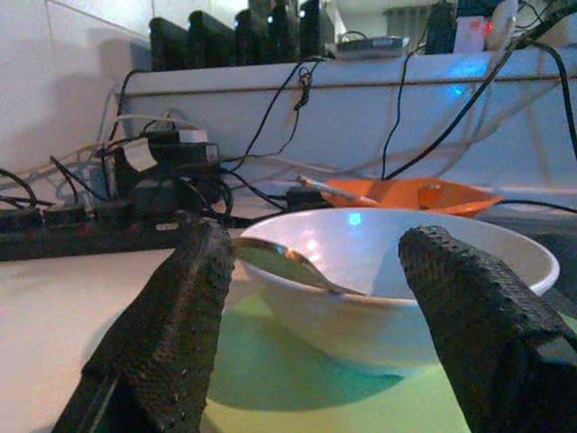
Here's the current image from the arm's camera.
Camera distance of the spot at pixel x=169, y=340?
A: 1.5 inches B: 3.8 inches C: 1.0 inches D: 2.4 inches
D

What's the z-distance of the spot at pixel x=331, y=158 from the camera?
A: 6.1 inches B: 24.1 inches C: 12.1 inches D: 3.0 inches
B

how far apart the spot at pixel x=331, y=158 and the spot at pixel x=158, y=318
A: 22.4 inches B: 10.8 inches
A

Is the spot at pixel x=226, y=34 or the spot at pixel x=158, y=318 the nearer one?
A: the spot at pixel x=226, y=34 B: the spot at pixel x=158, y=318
B

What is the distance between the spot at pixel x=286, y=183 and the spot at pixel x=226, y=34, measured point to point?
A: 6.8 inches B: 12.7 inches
B

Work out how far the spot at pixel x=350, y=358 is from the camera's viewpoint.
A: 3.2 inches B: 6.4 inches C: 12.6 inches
B

